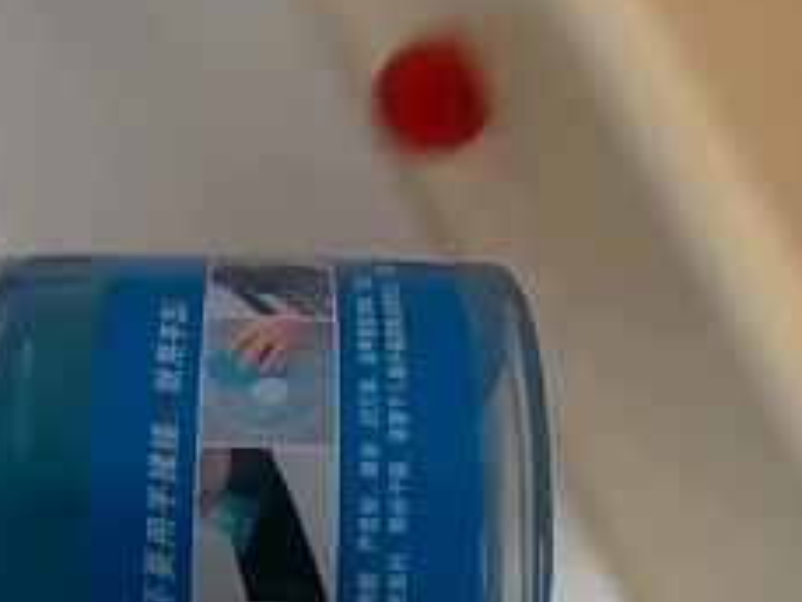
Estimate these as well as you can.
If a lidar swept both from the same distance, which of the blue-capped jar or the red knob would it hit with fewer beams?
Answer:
The red knob
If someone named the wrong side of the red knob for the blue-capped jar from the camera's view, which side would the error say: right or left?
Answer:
Right
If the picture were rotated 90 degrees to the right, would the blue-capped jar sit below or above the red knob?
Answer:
Above
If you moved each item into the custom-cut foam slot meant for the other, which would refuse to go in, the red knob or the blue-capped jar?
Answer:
The blue-capped jar
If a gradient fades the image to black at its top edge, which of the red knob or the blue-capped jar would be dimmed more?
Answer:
The red knob
